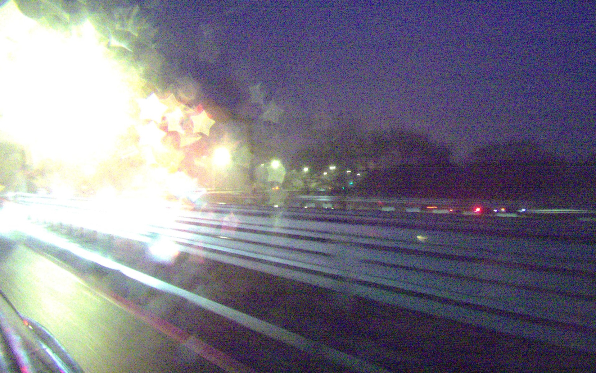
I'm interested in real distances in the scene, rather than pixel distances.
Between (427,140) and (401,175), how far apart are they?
4070 mm

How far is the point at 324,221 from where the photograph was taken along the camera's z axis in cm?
1194

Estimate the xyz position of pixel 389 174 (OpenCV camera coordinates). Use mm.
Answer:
(9157, -1039, 29419)

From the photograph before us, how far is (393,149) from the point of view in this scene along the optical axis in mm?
32607

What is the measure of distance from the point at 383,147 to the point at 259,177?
15.2 metres

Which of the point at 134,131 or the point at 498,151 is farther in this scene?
the point at 498,151

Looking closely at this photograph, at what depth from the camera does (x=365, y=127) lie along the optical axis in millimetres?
31389

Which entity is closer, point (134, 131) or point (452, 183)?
point (134, 131)

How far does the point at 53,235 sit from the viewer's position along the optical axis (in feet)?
28.2

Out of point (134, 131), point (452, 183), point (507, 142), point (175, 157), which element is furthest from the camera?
point (507, 142)

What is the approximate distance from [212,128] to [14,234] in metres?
14.5

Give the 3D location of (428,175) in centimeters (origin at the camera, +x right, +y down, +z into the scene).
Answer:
(1229, -88, 2821)

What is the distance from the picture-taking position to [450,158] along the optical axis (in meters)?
28.8

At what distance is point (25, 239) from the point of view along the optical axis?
8.86m

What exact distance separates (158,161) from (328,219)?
33823 mm

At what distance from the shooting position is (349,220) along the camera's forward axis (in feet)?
39.4

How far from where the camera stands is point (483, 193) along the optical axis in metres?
13.8

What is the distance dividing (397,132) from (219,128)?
19.1m

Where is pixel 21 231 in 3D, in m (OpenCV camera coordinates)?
(-9.40, 1.53, 10.71)

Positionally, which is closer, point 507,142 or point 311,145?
point 311,145

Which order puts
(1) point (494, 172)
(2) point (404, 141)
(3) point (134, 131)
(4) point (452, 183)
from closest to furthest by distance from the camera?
(3) point (134, 131), (2) point (404, 141), (4) point (452, 183), (1) point (494, 172)

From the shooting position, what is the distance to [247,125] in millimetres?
26069

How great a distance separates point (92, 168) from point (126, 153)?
49.2 m
